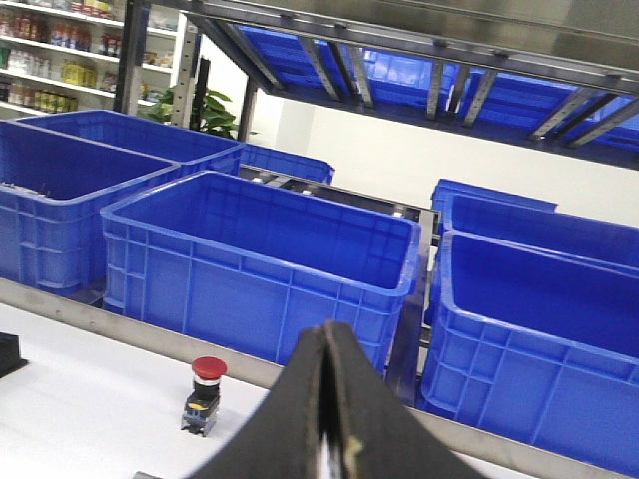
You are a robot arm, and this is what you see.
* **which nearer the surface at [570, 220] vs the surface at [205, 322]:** The surface at [205, 322].
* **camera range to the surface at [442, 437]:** 24.4 in.
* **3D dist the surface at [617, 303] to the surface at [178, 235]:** 28.4 in.
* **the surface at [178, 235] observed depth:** 25.4 in.
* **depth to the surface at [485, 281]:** 34.7 in.
